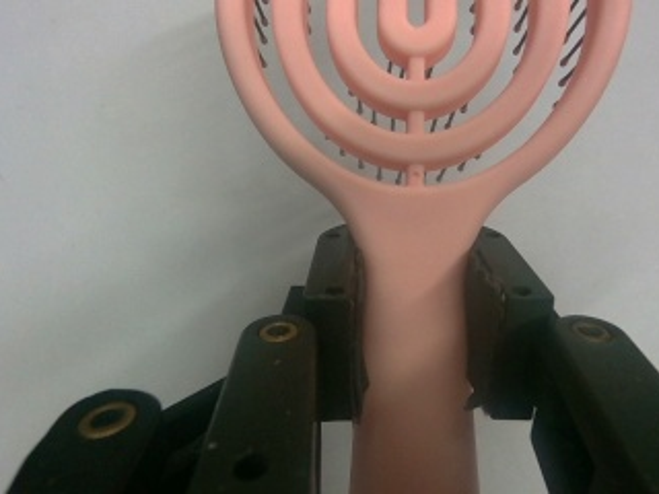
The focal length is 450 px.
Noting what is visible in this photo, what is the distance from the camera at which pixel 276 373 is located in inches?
2.53

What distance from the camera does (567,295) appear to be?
14.4cm

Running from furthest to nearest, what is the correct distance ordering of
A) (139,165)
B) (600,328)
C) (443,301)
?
(139,165) → (443,301) → (600,328)

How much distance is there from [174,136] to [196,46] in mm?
43

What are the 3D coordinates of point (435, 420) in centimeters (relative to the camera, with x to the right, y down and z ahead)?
(2.1, 3.5, 8.8)

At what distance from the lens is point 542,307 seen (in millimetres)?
72

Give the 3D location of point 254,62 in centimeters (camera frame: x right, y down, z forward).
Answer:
(-1.5, -3.7, 9.1)

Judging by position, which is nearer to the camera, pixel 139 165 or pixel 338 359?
pixel 338 359

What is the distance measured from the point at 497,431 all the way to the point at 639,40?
16.8cm

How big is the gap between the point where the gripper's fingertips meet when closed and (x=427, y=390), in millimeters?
32

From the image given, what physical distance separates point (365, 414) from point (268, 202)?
0.09 meters

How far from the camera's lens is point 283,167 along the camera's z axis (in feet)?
0.55

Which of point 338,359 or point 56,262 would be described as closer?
point 338,359

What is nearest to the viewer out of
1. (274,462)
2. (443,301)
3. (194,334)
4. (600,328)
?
(274,462)

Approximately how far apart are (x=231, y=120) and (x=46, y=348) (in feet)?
0.33

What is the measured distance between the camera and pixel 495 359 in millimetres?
74

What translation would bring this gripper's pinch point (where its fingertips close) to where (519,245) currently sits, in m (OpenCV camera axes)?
(0.047, -0.007, 0.040)

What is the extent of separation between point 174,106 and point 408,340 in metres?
0.14

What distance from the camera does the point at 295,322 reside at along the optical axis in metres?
0.08

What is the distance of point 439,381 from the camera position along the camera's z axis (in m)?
0.09

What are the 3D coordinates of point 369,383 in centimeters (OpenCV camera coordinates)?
(0.8, 2.8, 9.1)

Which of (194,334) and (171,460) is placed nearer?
(171,460)

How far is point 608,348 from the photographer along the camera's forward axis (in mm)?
64

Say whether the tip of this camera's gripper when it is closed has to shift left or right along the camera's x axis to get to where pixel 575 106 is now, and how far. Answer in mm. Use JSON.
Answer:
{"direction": "right", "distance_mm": 29}

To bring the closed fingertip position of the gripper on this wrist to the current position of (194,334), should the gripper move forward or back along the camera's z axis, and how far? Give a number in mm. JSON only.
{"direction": "forward", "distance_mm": 40}

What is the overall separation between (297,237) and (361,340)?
0.07m

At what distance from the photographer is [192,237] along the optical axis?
0.531ft
